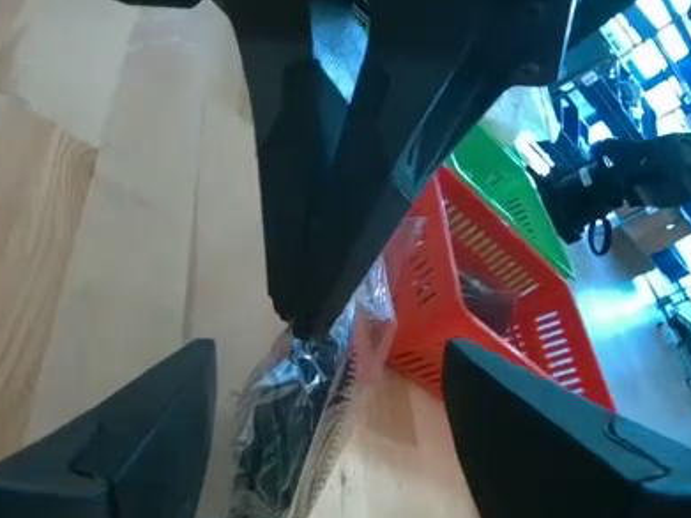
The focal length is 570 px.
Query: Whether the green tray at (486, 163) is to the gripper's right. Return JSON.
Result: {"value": true}
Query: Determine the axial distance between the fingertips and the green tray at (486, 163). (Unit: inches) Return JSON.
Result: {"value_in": 14.1}
